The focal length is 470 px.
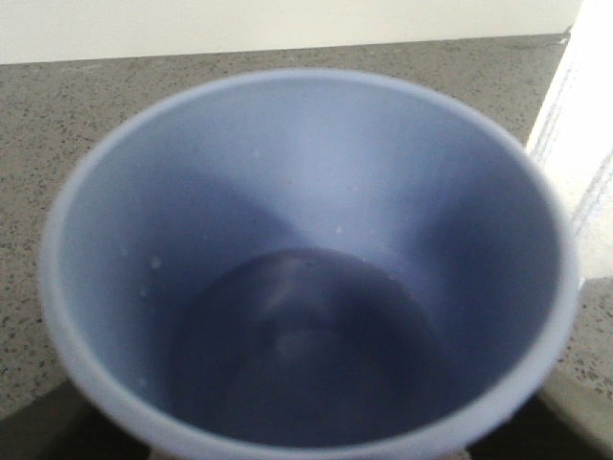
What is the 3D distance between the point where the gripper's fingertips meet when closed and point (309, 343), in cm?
1.0

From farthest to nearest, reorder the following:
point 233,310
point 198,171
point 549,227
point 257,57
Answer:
point 257,57, point 233,310, point 198,171, point 549,227

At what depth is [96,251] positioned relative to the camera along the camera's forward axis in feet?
0.266

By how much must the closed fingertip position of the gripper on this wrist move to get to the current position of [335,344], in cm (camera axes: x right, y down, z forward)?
(0.6, 0.2, 1.0)

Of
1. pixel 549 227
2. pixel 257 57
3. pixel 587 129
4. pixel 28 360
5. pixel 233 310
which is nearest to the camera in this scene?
pixel 549 227

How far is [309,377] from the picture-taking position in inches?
4.89

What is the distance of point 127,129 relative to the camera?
87mm

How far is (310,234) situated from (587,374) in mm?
119

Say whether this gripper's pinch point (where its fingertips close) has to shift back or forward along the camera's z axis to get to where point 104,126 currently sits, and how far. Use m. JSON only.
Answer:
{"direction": "forward", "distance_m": 0.152}

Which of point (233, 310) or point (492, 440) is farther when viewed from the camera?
point (233, 310)

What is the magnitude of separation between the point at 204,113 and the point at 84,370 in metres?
0.052

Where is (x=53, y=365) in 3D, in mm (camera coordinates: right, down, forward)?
(-92, 52, 170)

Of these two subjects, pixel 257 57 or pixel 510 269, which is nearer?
pixel 510 269

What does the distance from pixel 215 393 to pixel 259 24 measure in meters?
0.261

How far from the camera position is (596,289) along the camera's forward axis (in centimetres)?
19.2

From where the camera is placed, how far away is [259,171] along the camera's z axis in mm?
107

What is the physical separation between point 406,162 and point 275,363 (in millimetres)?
63

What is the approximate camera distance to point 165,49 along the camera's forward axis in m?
0.319

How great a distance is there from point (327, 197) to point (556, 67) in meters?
0.270

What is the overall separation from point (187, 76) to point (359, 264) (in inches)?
8.98

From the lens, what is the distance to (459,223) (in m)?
0.097

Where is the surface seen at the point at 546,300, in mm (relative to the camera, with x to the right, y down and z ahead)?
(36, 12, 72)

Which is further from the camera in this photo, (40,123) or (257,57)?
(257,57)

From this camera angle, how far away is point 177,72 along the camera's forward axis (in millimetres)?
307

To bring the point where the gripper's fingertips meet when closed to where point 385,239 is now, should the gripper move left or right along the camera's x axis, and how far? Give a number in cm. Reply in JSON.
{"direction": "right", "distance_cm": 1.8}

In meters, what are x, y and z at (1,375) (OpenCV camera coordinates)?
(-0.110, 0.055, 0.168)

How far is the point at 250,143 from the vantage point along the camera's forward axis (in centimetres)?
10.2
